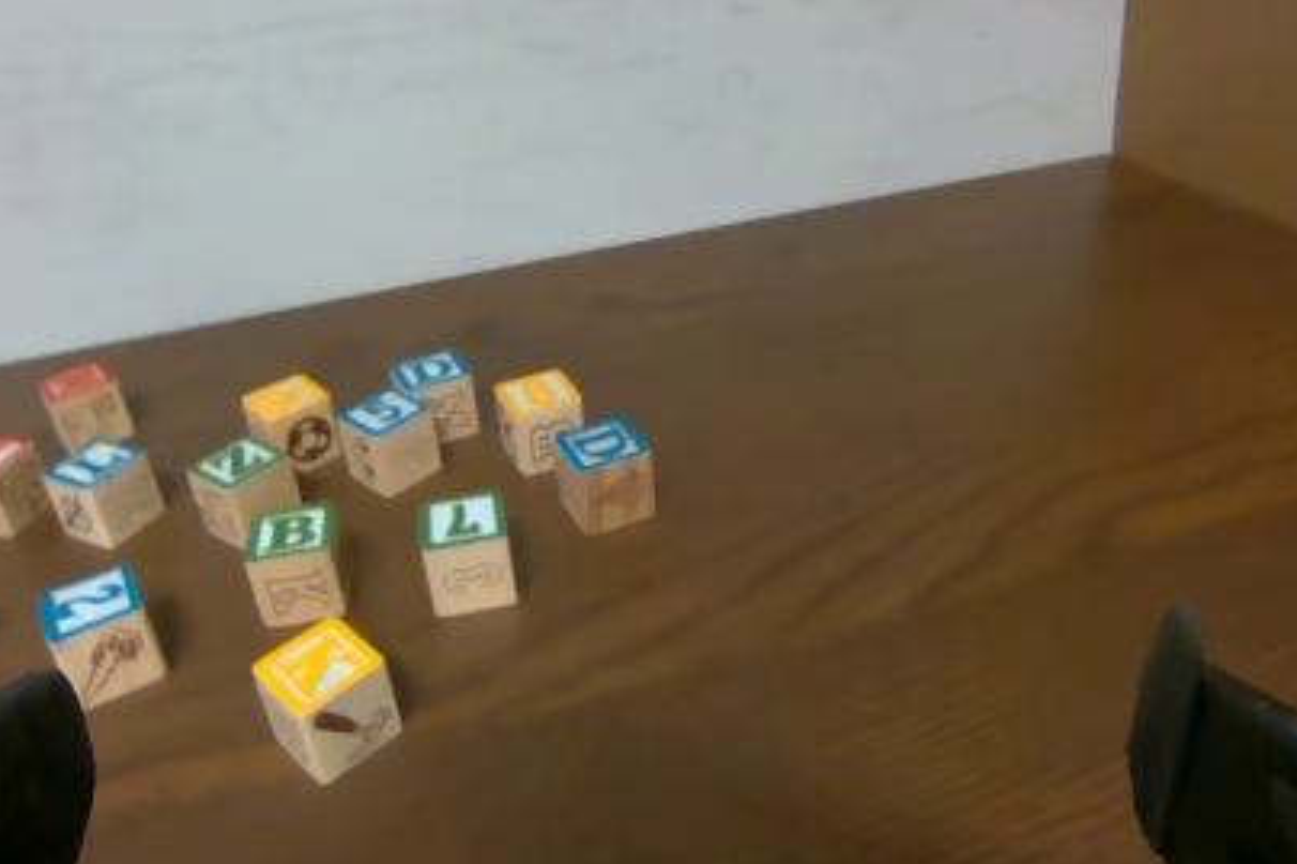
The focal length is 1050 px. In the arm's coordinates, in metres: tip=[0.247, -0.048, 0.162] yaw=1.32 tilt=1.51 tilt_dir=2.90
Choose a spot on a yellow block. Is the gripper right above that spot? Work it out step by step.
Yellow block: at (329, 656)
Where the gripper would land: below the picture
Error right in the picture ≈ -0.097 m
Error up in the picture ≈ 0.169 m
Picture right, in the arm's axes = (cos(yaw), sin(yaw)) = (cos(1.32), sin(1.32)) = (0.248, 0.969)
Picture up, in the arm's axes = (-sin(yaw), cos(yaw)) = (-0.969, 0.248)
Move = error right × picture right + error up × picture up = -0.097 × (0.248, 0.969) + 0.169 × (-0.969, 0.248) = (-0.188, -0.052) m
Target = tip + move = (0.247, -0.048) + (-0.188, -0.052) = (0.059, -0.100) m
Distance to move = √((-0.188)² + (-0.052)²) = 0.195 m
Lined up (within 0.02 m)? 0.195 ≥ 0.02, so no
